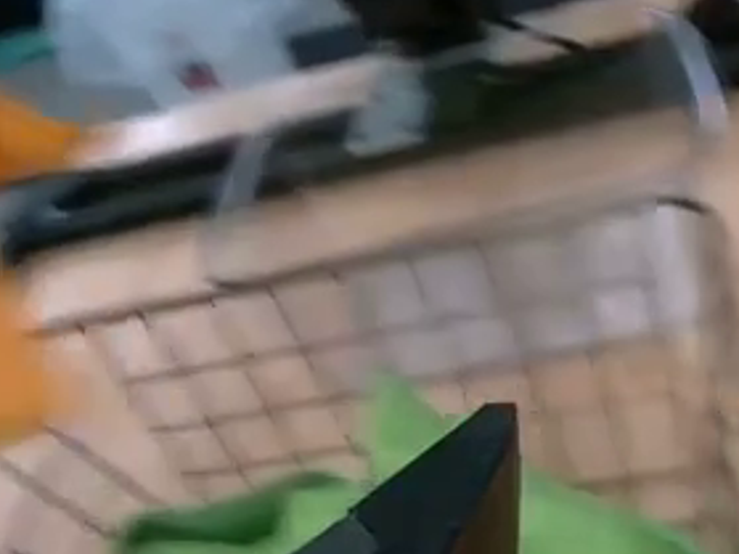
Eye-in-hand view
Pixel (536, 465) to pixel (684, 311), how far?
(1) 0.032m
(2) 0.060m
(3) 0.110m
3
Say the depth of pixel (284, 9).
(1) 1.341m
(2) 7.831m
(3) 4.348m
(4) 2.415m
4
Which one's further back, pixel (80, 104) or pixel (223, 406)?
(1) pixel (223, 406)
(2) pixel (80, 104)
2
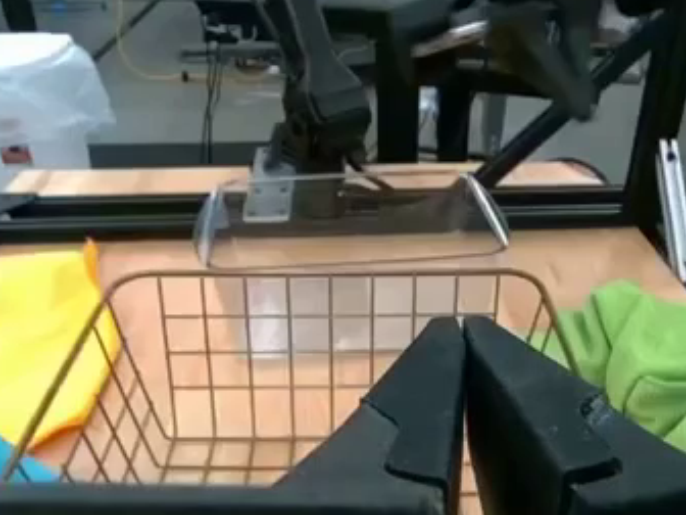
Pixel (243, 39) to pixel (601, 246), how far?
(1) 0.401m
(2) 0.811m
2
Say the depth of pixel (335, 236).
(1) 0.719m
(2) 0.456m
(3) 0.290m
1
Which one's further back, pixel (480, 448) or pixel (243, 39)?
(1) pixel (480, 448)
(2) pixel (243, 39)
2
